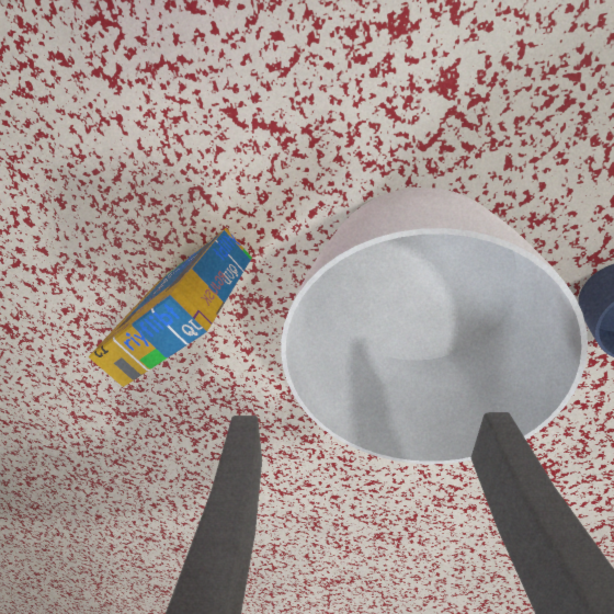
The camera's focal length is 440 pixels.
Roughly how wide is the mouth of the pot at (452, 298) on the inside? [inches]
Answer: 3.8
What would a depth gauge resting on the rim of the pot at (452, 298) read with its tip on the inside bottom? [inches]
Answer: 2.2
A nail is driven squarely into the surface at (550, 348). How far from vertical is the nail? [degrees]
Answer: 84
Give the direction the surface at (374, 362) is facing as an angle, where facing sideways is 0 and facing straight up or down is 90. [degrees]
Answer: 9
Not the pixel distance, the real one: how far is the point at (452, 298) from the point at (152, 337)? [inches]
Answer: 5.1
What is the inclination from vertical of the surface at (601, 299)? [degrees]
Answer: 2
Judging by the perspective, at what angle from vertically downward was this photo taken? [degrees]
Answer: 33
